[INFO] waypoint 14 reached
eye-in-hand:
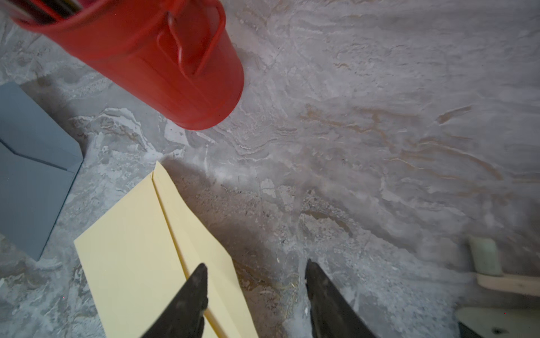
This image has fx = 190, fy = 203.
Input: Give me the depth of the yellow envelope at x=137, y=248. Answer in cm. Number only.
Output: 18.4
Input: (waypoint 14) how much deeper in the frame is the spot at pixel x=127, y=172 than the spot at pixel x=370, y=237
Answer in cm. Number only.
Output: 6.0
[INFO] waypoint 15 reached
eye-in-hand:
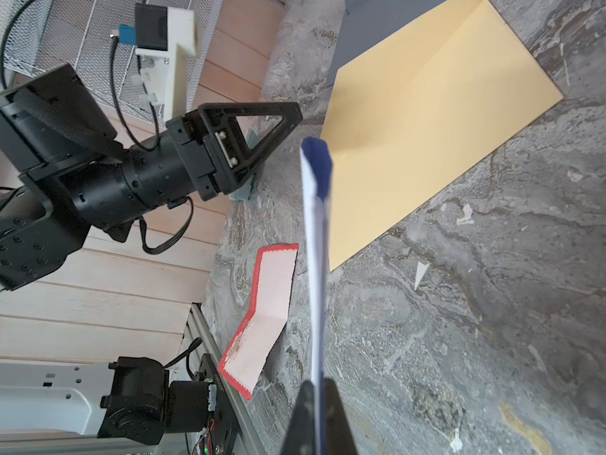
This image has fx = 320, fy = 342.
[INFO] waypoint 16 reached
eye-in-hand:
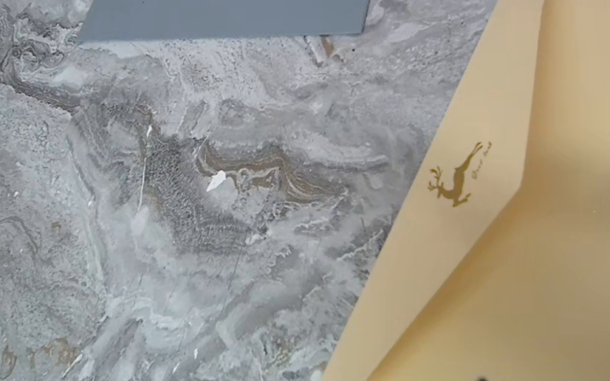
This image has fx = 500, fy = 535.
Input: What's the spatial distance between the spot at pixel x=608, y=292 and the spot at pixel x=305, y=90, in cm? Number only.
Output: 15.1
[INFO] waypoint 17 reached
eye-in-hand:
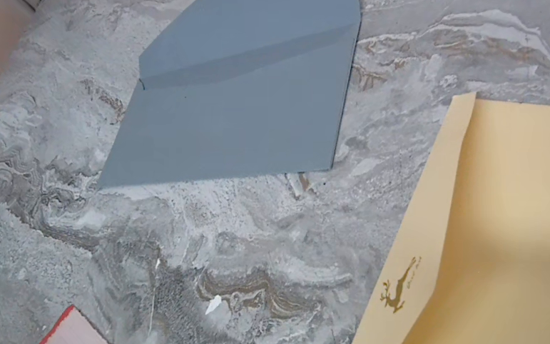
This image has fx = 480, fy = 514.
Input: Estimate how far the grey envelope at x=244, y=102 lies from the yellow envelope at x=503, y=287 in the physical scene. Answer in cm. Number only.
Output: 22.6
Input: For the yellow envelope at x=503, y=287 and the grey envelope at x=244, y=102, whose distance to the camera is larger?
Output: grey envelope
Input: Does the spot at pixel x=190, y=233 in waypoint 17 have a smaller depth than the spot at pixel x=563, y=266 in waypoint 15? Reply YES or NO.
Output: NO
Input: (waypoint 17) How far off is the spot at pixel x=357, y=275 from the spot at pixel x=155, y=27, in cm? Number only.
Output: 35.9
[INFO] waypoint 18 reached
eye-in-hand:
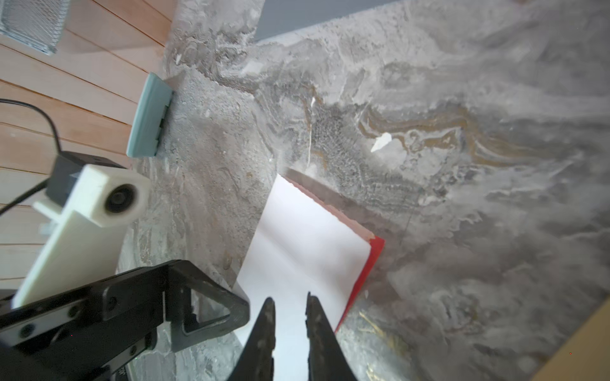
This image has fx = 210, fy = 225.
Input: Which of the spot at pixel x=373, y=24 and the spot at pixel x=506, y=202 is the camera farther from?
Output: spot at pixel x=373, y=24
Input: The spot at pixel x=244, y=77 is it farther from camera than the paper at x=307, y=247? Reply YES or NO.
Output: YES
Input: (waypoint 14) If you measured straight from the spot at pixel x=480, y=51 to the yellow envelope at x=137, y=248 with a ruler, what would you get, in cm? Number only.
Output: 33.9
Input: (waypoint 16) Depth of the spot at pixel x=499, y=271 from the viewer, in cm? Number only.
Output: 20.1
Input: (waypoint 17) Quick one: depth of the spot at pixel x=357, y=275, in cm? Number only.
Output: 24.9
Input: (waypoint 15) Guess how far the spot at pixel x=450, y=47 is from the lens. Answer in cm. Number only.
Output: 25.0
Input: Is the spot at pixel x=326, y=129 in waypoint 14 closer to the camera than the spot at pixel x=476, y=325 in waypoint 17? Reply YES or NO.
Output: YES
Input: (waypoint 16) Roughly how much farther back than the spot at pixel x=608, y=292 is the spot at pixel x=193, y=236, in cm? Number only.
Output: 7.1
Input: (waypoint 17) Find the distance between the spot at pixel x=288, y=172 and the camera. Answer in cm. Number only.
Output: 31.2
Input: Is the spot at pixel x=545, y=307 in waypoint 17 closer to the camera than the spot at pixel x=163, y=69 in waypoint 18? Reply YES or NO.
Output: YES
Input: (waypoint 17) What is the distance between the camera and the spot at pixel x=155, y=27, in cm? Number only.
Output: 50.9
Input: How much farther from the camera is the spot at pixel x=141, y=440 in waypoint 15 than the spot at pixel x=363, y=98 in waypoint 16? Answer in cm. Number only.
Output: 17.8
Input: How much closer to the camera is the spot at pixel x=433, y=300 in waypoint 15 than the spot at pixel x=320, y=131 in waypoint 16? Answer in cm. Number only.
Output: 3.4
